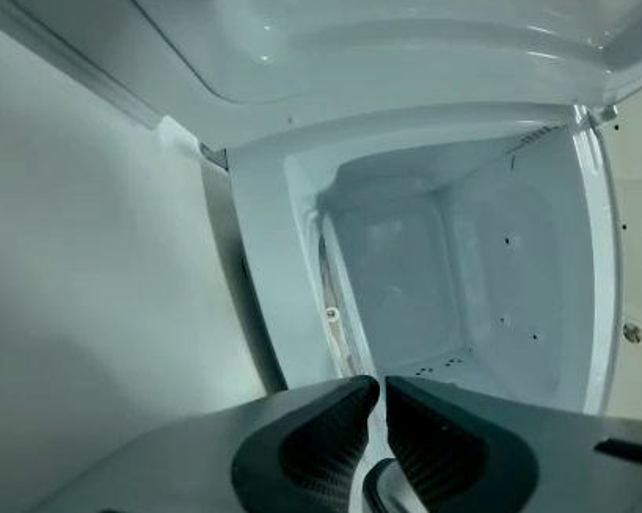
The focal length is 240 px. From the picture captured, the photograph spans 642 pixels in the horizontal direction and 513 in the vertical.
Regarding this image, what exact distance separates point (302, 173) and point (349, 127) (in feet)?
0.128

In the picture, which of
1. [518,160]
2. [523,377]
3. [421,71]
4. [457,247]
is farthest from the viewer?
[457,247]

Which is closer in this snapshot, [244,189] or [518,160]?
[244,189]

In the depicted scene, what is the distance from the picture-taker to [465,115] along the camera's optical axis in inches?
3.72

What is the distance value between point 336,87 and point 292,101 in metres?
0.017

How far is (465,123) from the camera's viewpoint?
0.321 ft

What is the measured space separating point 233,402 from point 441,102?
0.169 meters

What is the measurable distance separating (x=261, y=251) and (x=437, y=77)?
0.356 ft

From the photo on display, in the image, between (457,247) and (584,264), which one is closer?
(584,264)

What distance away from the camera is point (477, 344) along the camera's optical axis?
0.311m

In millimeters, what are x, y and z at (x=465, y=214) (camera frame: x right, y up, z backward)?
(199, 61, -285)

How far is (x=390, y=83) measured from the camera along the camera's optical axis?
7.5 centimetres

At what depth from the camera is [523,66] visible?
0.058 m

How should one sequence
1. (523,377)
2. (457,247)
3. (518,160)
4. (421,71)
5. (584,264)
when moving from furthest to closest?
(457,247) > (523,377) > (518,160) > (584,264) > (421,71)

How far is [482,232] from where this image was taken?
261mm

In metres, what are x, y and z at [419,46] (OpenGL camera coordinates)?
(0.029, 0.072, -0.059)

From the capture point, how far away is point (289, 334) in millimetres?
116

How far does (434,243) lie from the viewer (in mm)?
354

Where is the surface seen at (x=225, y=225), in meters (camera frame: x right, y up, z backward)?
(-0.057, 0.018, -0.140)

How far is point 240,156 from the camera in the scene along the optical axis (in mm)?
114

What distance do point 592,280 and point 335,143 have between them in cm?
18.6

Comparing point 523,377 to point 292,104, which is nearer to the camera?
point 292,104

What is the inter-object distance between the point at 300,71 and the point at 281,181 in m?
0.053
